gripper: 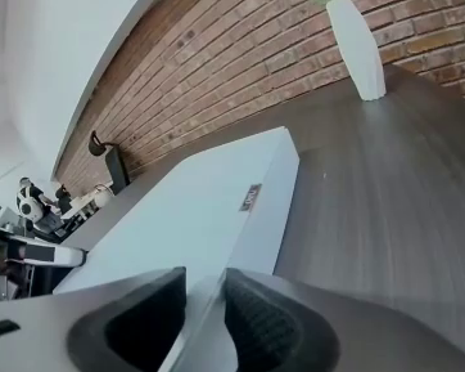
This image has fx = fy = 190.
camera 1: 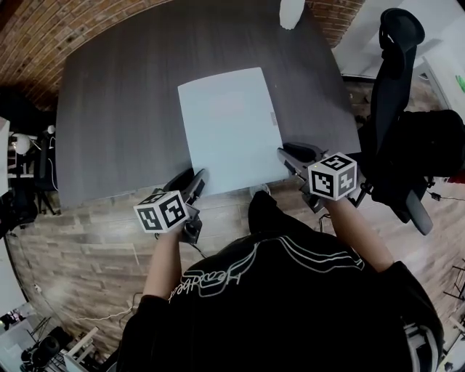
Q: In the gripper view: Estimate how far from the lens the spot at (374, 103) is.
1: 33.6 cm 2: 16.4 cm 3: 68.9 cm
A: 1: 33.6 cm
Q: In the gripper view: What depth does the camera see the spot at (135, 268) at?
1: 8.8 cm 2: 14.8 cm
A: 2: 14.8 cm
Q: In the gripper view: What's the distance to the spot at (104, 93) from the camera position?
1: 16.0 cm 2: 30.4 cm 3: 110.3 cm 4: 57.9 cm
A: 3: 110.3 cm
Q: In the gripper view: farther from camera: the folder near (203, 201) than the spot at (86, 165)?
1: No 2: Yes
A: 1: No
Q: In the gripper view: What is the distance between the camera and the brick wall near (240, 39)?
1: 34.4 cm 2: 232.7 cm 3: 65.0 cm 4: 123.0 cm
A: 3: 65.0 cm
